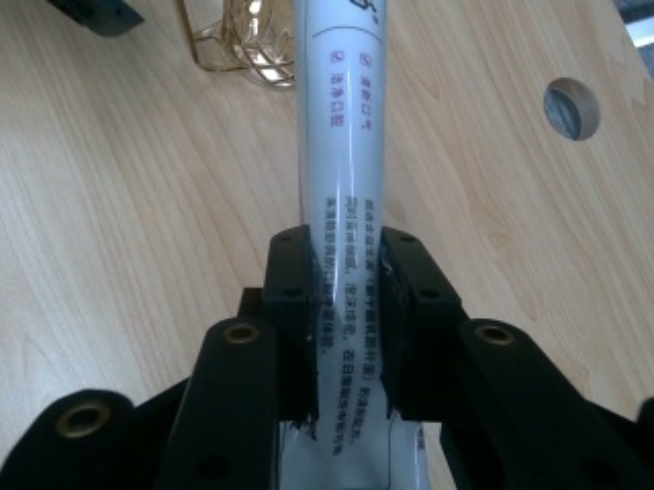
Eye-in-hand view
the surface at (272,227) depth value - 0.263 metres
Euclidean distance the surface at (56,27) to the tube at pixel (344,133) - 0.241 metres
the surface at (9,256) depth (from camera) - 0.221 metres
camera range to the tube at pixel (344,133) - 0.096 metres
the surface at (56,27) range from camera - 0.244 metres
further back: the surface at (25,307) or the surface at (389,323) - The surface at (25,307)
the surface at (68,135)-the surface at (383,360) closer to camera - The surface at (383,360)
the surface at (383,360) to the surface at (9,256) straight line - 0.220 metres
